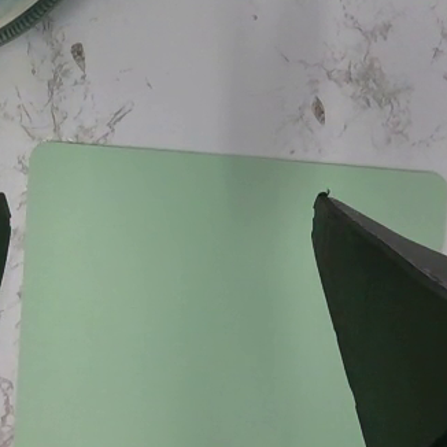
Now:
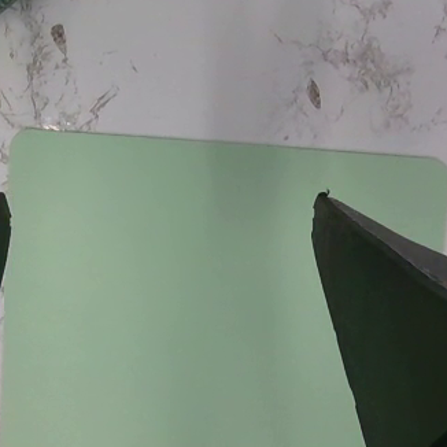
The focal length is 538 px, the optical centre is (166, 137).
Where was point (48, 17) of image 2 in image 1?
[68, 36]
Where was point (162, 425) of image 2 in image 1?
[172, 428]
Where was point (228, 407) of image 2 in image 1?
[235, 411]
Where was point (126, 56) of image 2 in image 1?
[142, 74]
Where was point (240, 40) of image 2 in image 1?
[249, 59]
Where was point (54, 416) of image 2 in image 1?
[67, 418]
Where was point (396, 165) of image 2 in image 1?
[397, 178]
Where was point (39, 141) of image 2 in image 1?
[57, 153]
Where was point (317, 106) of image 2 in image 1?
[321, 122]
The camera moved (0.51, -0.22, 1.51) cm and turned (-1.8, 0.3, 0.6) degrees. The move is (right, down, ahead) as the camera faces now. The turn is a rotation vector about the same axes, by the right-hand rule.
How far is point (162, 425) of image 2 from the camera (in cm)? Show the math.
In image 1: (172, 428)
Lens distortion: small
Corrected for the turn = (172, 428) rotated by (1.8, -0.3, -0.6) degrees = (172, 406)
Shift in y = 406 - 425 = -19 px
Pixels from centre = 406 - 137 = 269 px
Depth = (focal length * move down - pixels from centre * move ahead) / shift = (538 * (-0.22) - 269 * 1.51) / (-19) = (-118.36 - 406.19) / (-19) = -524.55 / (-19) = 27.6 cm
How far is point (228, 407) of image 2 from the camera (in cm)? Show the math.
In image 1: (235, 411)
Lens distortion: small
Corrected for the turn = (235, 411) rotated by (1.8, -0.3, -0.6) degrees = (234, 389)
Shift in y = 389 - 407 = -18 px
Pixels from centre = 389 - 137 = 252 px
Depth = (focal length * move down - pixels from centre * move ahead) / shift = (538 * (-0.22) - 252 * 1.51) / (-18) = (-118.36 - 380.52) / (-18) = -498.88 / (-18) = 27.7 cm
